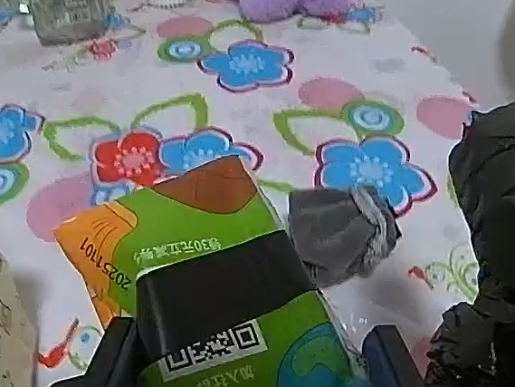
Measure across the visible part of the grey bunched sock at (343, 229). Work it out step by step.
True span ≈ 5.0 cm
Edge pixels: (331, 187), (357, 277)
Apparent span = √((357 − 331)² + (277 − 187)²) = 94 px
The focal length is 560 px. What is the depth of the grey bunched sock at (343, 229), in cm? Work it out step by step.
Distance = focal length × true span ÷ apparent span = 560 × 5.0 ÷ 94 = 29.8 cm
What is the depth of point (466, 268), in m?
0.304
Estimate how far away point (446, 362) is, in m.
0.100
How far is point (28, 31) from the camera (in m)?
0.569
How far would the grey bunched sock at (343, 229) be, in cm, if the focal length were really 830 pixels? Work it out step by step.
Distance = focal length × true span ÷ apparent span = 830 × 5.0 ÷ 94 = 44.1 cm
